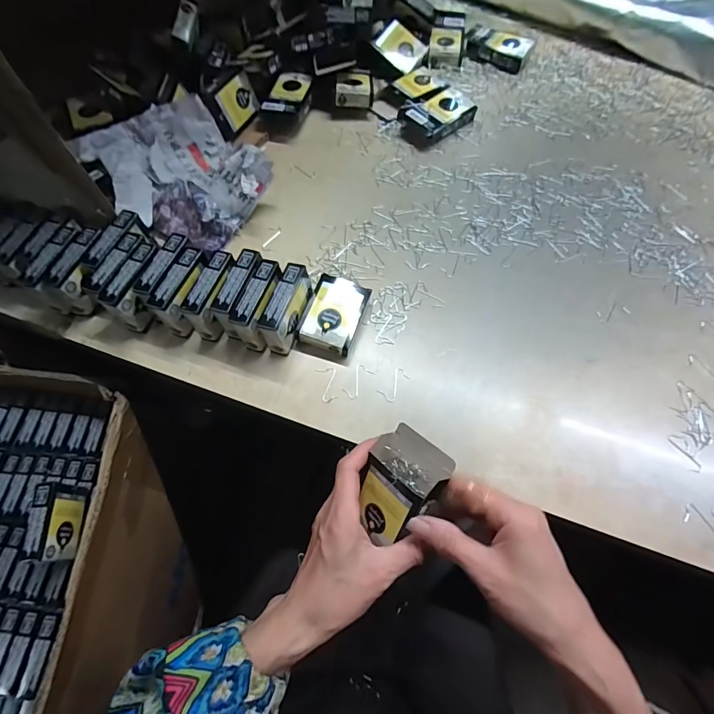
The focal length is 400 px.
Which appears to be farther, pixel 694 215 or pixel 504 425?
pixel 694 215

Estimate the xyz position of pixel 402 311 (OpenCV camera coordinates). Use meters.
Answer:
(0.048, -0.048, 0.419)

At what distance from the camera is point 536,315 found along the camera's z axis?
0.419 m

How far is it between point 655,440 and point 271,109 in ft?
1.888

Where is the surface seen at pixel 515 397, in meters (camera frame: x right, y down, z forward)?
(0.151, 0.039, 0.377)

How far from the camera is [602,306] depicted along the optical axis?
1.378 ft

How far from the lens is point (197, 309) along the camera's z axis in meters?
0.358

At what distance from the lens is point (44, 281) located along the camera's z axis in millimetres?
370

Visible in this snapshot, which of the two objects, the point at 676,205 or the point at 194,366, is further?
the point at 676,205

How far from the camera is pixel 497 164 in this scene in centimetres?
50.9

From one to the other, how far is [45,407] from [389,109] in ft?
1.920

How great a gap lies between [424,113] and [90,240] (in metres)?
0.428

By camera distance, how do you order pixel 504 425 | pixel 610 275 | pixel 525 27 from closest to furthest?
pixel 504 425, pixel 610 275, pixel 525 27

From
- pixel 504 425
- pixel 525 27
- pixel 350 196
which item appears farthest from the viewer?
pixel 525 27

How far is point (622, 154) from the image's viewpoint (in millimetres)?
513

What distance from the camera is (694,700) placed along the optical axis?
1.929 ft

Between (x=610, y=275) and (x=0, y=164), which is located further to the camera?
(x=0, y=164)

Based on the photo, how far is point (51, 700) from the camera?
0.326 m

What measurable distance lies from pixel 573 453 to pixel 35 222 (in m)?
0.567

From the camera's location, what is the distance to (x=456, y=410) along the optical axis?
1.230 feet

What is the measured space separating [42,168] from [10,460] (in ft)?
1.182

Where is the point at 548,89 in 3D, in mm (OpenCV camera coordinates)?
(278, -389, 574)

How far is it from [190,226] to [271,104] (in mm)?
205
